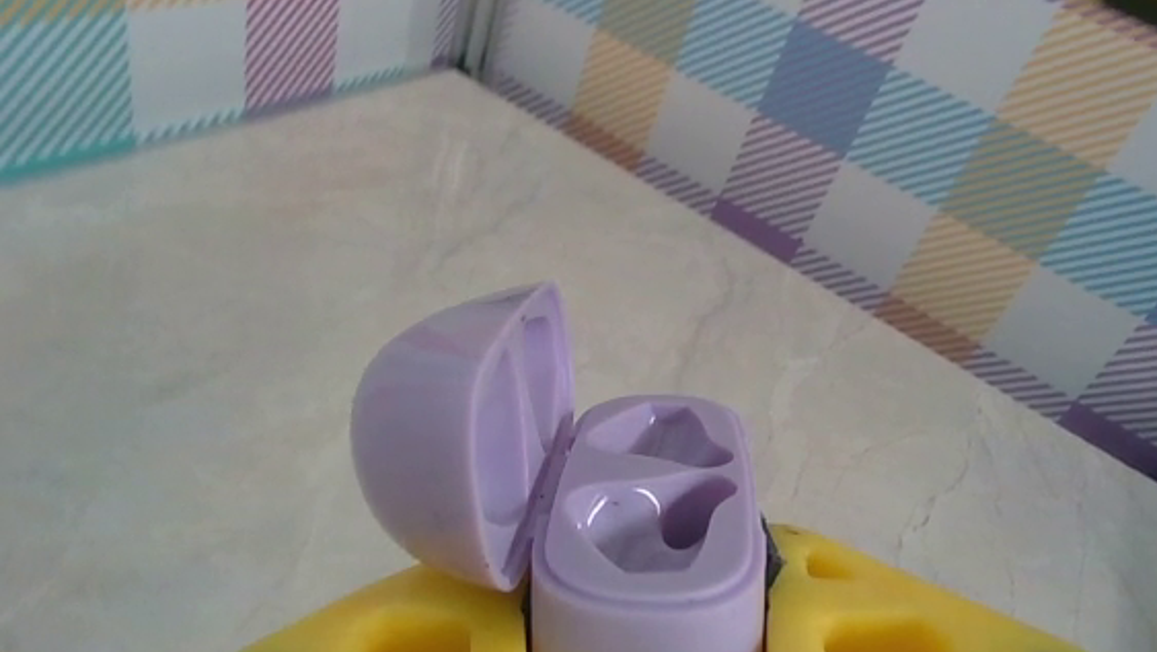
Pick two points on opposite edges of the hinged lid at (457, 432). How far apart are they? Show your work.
Actual span ≈ 2.7 cm
Edges: (415, 555), (506, 293)
Span in pixels = √((506 − 415)² + (555 − 293)²) = 277 px
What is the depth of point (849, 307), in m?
0.65
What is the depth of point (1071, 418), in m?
0.68
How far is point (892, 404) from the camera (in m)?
0.56
